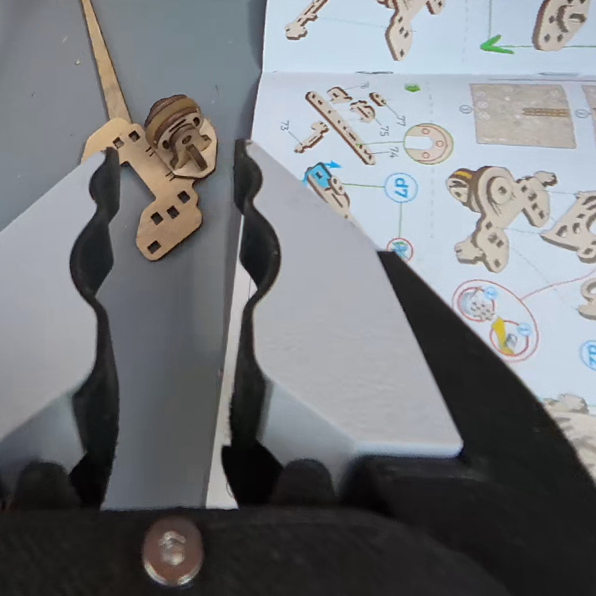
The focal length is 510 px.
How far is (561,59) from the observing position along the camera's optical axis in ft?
0.608

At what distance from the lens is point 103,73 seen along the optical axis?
0.603 feet

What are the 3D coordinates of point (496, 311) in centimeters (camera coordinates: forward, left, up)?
(16.9, -5.5, -0.1)

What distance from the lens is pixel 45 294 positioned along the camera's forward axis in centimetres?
8.0

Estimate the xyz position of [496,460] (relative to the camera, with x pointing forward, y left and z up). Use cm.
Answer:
(7.4, -2.2, -1.8)

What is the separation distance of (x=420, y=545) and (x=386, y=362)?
0.026m

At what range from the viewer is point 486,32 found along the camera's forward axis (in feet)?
0.600

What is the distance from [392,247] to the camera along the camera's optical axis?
171 mm

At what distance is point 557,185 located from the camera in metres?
0.173

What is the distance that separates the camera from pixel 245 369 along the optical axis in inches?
3.13

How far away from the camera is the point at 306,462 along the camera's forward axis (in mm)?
67

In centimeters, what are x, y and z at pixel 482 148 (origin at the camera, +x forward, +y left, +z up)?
(17.5, -5.7, 5.0)

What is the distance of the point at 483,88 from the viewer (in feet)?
0.597
